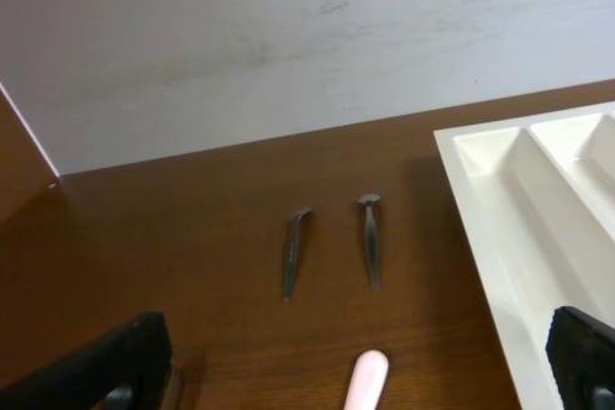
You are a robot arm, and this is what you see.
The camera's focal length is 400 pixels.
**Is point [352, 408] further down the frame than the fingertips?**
Yes.

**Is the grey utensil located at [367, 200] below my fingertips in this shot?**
No.

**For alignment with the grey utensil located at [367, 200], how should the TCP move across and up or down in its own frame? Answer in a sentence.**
It's 5 mm to the right and 129 mm down in the gripper's frame.

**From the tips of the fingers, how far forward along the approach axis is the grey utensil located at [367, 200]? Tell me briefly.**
311 mm along the approach axis.

